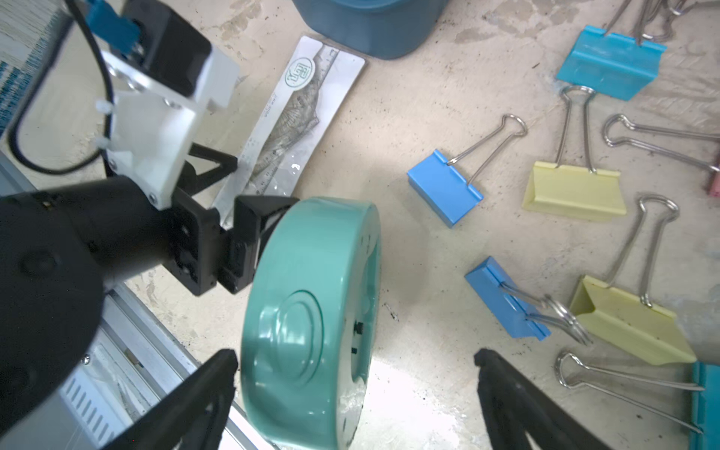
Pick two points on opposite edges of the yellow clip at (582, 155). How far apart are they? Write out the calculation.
Actual span ≈ 9.7 cm
Edges: (573, 217), (593, 90)
Span in the image = √((593 − 573)² + (217 − 90)²) = 129 px
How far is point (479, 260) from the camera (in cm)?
19.6
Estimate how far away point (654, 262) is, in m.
0.169
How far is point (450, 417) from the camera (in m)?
0.185
